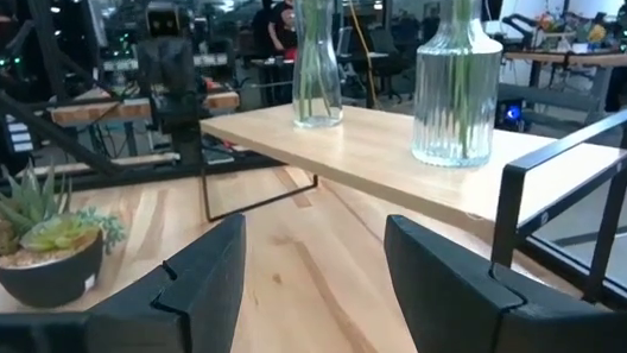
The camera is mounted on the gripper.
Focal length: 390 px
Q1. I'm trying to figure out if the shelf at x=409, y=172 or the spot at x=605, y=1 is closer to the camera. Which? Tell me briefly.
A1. It looks like the shelf at x=409, y=172 is nearer.

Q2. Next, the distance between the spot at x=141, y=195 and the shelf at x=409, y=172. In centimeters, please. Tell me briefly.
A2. I get 50.6 centimetres.

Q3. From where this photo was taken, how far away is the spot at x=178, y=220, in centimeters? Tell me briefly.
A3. About 55.2 centimetres.

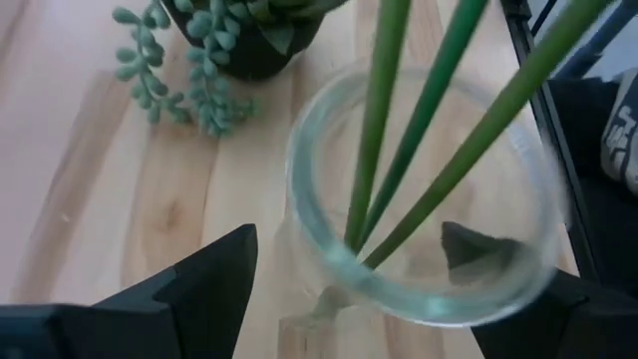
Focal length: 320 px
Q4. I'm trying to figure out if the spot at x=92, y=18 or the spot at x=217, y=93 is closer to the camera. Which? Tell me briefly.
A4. It looks like the spot at x=217, y=93 is nearer.

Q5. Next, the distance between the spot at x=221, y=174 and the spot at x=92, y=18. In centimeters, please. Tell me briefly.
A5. I get 16.3 centimetres.

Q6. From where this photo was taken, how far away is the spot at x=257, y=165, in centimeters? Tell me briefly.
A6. About 22.7 centimetres.

